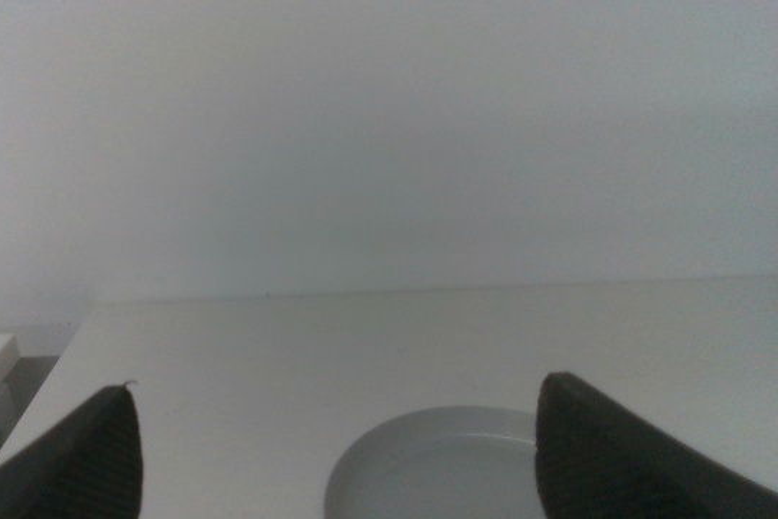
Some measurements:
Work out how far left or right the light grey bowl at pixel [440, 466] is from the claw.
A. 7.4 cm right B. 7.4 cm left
A
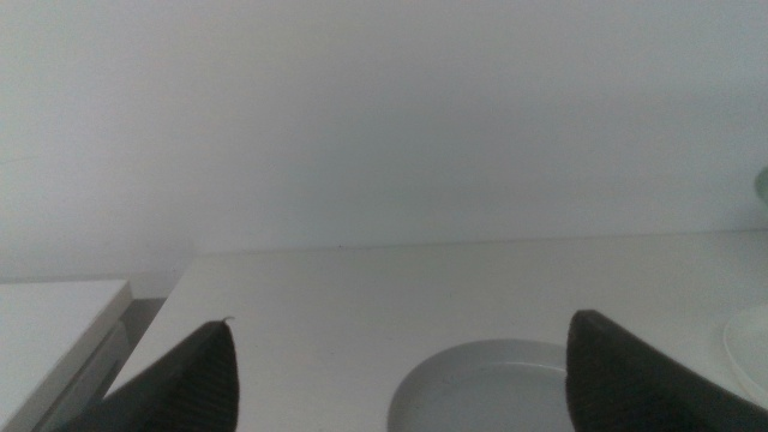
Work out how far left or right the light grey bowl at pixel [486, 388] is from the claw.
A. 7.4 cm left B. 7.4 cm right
B
